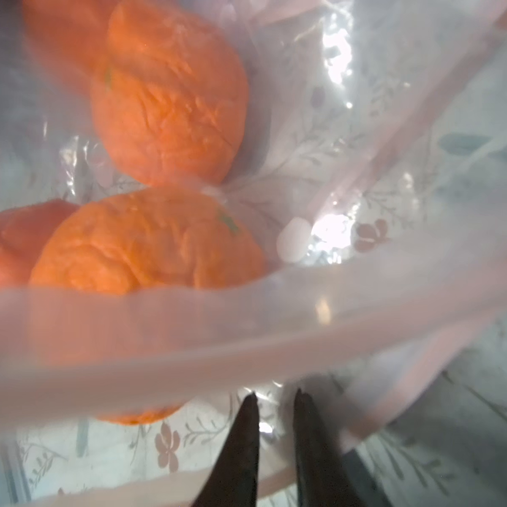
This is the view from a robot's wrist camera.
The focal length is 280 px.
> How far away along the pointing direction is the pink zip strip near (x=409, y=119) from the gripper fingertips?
43 mm
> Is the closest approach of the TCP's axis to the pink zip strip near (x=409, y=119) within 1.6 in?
no
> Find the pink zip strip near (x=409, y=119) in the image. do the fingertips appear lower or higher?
lower
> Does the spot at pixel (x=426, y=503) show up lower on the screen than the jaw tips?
yes
